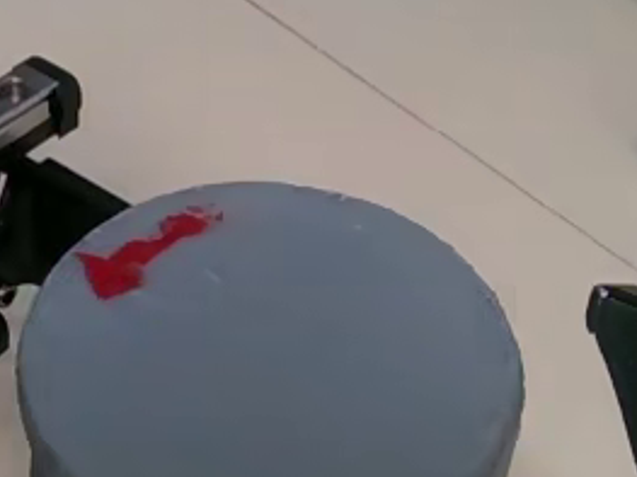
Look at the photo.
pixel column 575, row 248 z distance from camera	16.0 inches
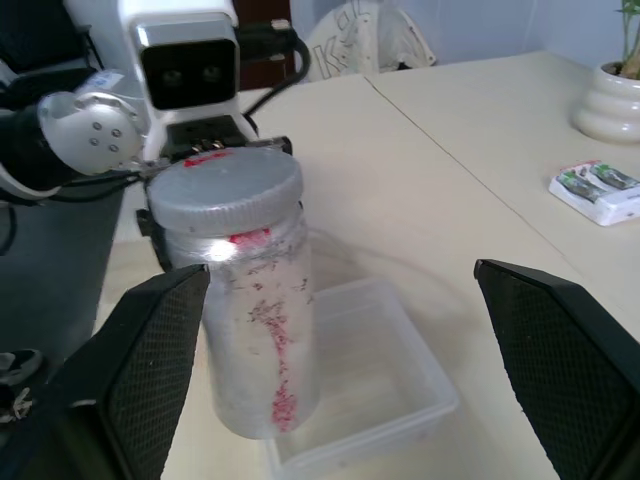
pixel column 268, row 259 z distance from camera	5.1 inches
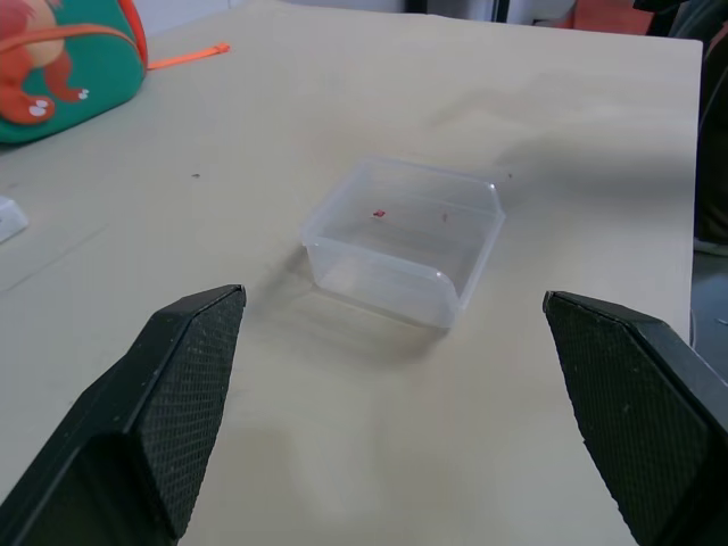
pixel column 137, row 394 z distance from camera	2.4 inches
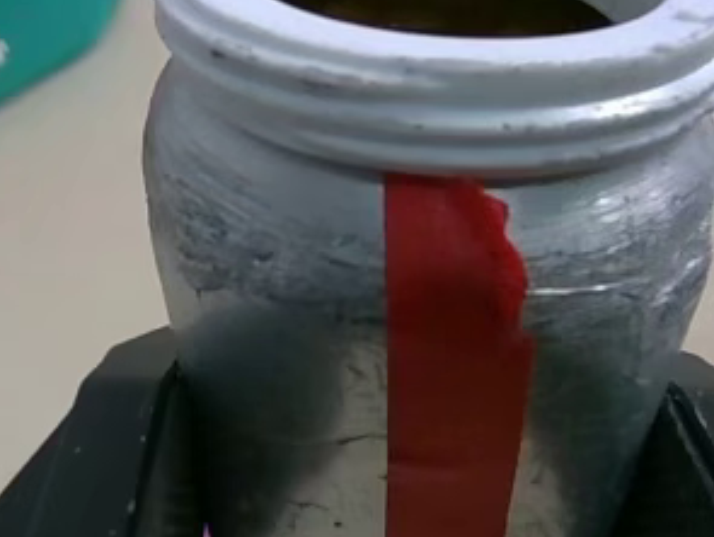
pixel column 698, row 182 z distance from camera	2.6 inches
